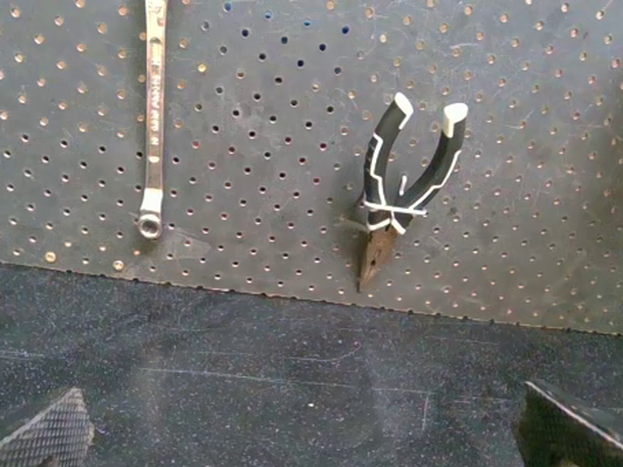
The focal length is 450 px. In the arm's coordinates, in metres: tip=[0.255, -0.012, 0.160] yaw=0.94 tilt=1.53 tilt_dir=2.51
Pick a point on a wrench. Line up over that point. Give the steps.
Wrench: at (151, 117)
Spot straight below the gripper: below the picture
Error right in the picture ≈ -0.112 m
Error up in the picture ≈ 0.234 m
Picture right, in the arm's axes = (cos(yaw), sin(yaw)) = (cos(0.94), sin(0.94)) = (0.590, 0.808)
Picture up, in the arm's axes = (-sin(yaw), cos(yaw)) = (-0.808, 0.590)
Move = error right × picture right + error up × picture up = -0.112 × (0.590, 0.808) + 0.234 × (-0.808, 0.590) = (-0.255, 0.048) m
Target = tip + move = (0.255, -0.012) + (-0.255, 0.048) = (0.000, 0.036) m
Distance to move = √((-0.255)² + 0.048²) = 0.259 m
Lined up before moving (within 0.02 m)? 0.259 ≥ 0.02, so no
